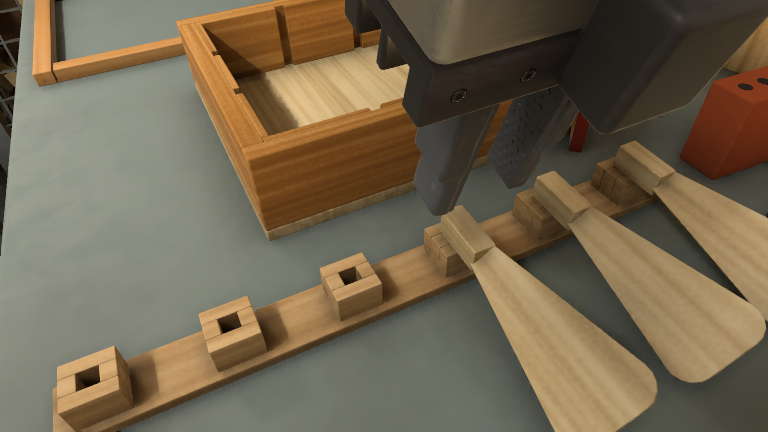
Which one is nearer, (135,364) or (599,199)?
(135,364)

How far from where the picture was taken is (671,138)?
1.157ft

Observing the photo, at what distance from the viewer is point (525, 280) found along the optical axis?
22.2cm

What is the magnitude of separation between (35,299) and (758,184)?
42.0 centimetres

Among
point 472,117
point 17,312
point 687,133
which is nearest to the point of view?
point 472,117

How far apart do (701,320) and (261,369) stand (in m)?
0.189

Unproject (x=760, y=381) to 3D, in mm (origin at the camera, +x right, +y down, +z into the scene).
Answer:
(162, 71, 220)

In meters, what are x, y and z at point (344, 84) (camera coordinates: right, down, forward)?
(-0.031, -0.105, 0.406)

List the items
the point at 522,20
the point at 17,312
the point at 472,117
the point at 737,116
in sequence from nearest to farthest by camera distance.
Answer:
the point at 522,20 < the point at 472,117 < the point at 17,312 < the point at 737,116

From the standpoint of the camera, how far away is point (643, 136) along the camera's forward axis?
35.5 cm

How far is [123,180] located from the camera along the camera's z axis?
13.24 inches

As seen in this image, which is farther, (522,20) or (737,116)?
(737,116)

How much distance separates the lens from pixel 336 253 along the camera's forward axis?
0.927ft

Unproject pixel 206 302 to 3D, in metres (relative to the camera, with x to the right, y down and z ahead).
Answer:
(-0.091, 0.044, 0.260)

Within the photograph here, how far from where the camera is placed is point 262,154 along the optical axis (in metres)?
0.254

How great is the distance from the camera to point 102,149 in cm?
36.3

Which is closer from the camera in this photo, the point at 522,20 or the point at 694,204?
the point at 522,20

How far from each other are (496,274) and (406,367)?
58mm

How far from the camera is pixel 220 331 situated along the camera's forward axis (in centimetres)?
22.1

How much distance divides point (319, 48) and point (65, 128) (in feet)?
0.678

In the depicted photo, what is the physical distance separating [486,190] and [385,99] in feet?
0.388

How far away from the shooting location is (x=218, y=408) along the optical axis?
218 millimetres

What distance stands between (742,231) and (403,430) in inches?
7.32
